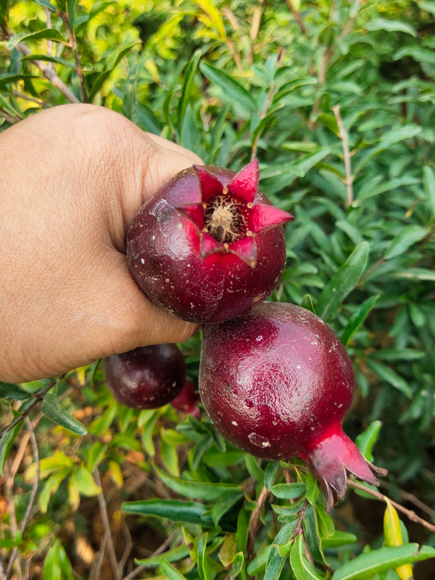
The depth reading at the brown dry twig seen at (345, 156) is 11.4 in.
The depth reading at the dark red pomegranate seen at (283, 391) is 7.6 in.
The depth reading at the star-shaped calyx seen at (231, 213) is 7.1 in.
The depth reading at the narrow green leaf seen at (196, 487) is 9.7 in.
